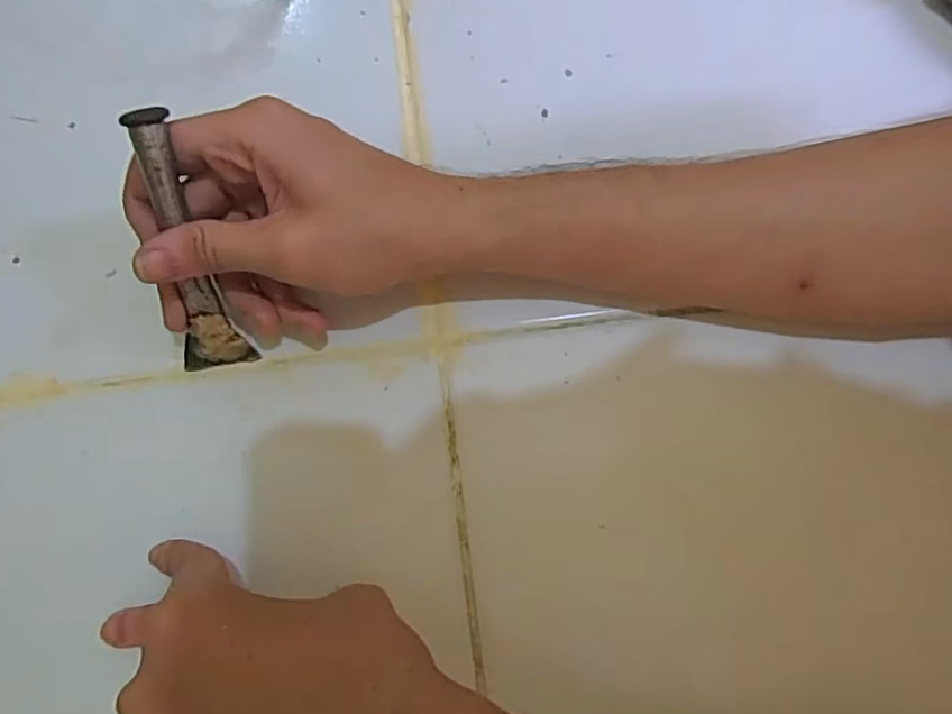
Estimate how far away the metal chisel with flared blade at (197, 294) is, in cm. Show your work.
Edges: (155, 106), (223, 364)
True size ≈ 11.1 cm
Size in pixels = √((223 - 155)² + (364 - 106)²) = 267 px
Focal length ≈ 670 px
Depth = focal length · true size / size in pixels = 670 · 11.1 / 267 = 27.9 cm
